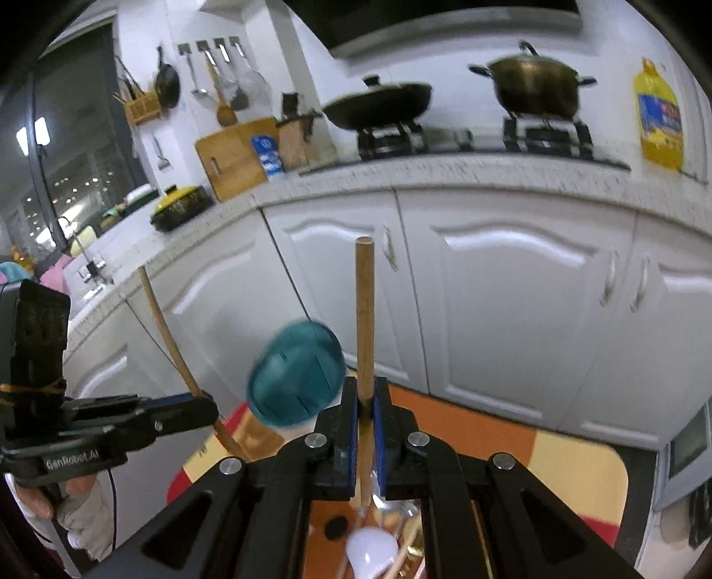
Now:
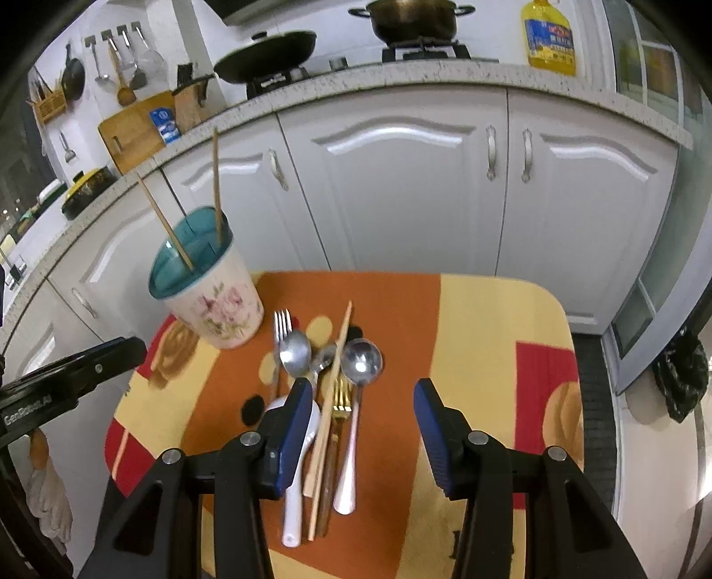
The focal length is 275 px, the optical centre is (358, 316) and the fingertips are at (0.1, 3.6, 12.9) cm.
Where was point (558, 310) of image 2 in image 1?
[623, 482]
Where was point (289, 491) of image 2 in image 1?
out of view
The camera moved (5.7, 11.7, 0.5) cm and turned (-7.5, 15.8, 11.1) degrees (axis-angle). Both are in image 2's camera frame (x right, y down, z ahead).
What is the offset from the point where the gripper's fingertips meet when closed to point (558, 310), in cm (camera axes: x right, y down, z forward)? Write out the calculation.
Match in image 1: (623, 482)
Lens distortion: too large to triangulate
Depth by eye: about 25.3 cm
Right of the camera: about 22.8 cm
Down from the camera: about -0.7 cm
Offset = (right, down, depth) - fingertips = (22.8, -0.7, 25.3) - (0.1, 3.6, 12.9) = (22.7, -4.3, 12.4) cm
Would the fingertips close on that exact spot? no
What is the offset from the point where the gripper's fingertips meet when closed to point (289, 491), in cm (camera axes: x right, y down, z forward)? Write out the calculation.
Match in image 1: out of view, so can't triangulate
Depth by eye: about 19.0 cm
Right of the camera: about -5.8 cm
Down from the camera: about 14.6 cm
Offset = (right, down, depth) - fingertips = (-5.8, 14.6, 19.0) - (0.1, 3.6, 12.9) = (-5.9, 11.0, 6.1) cm
Would the fingertips close on that exact spot? no
